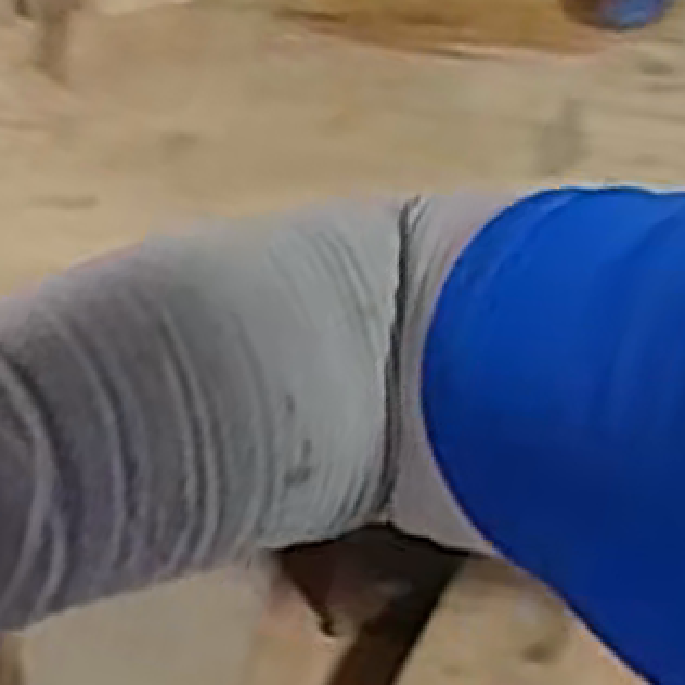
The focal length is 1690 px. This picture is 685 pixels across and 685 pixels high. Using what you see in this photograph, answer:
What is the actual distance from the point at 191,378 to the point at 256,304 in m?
0.026

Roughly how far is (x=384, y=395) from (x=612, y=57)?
29.98 inches

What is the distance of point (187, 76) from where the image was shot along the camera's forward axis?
3.266 feet

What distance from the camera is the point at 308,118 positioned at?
0.998 metres

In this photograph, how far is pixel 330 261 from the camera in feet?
1.190

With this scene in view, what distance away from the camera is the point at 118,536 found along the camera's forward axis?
318mm

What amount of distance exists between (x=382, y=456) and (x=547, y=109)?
27.25 inches

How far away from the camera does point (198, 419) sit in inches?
13.03

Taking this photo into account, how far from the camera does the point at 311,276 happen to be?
14.14 inches

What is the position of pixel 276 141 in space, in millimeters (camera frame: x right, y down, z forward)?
(-39, -118, 994)

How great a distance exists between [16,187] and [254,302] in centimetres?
59.7

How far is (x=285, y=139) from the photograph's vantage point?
39.22 inches

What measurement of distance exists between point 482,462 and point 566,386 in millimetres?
26

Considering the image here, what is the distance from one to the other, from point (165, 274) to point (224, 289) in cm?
1.3

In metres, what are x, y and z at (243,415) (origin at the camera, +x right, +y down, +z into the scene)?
(-0.020, 0.015, 0.339)

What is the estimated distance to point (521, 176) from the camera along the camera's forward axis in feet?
3.279

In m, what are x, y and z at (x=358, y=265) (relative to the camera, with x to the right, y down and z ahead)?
(0.003, -0.017, 0.366)

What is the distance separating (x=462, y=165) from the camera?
3.245 ft

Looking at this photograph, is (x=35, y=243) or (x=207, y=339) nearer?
(x=207, y=339)
